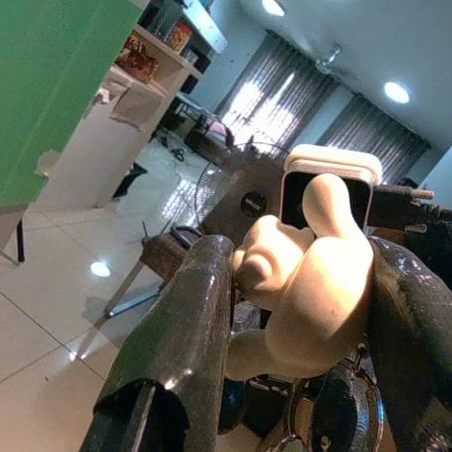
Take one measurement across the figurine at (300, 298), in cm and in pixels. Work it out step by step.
Real size: about 4.8 cm
Edges: (296, 376), (307, 185)
Size in pixels = sqrt((307 - 296)^2 + (376 - 185)^2) = 191 px
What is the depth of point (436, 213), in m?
0.164
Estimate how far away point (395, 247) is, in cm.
9.0
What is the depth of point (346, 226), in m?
0.093
